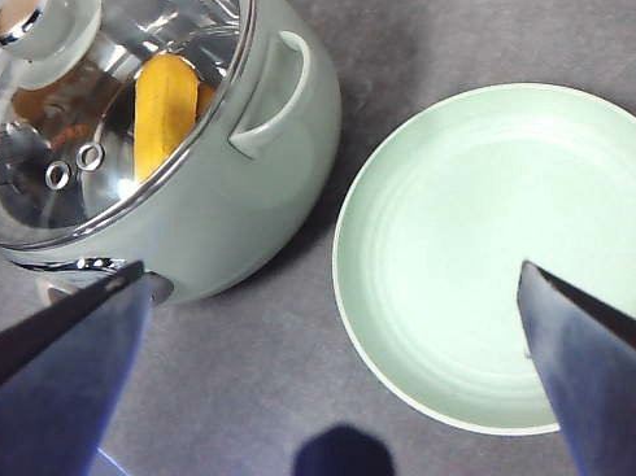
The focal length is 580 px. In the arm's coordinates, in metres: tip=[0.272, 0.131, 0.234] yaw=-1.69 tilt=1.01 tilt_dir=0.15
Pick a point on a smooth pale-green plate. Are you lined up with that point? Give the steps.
Smooth pale-green plate: pixel (508, 174)
Going straight down, the gripper lands at: (492, 426)
Error right in the image ≈ 0.029 m
Error up in the image ≈ 0.143 m
Image right, in the arm's axes = (cos(yaw), sin(yaw)) = (cos(-1.69), sin(-1.69)) = (-0.119, -0.993)
Image up, in the arm's axes = (-sin(yaw), cos(yaw)) = (0.993, -0.119)
Move = error right × image right + error up × image up = 0.029 × (-0.119, -0.993) + 0.143 × (0.993, -0.119) = (0.139, -0.046) m
New position = tip + move = (0.272, 0.131) + (0.139, -0.046) = (0.411, 0.085) m
Length of the move = √(0.139² + (-0.046)²) = 0.146 m
Lined up (within 0.02 m)? 0.146 ≥ 0.02, so no
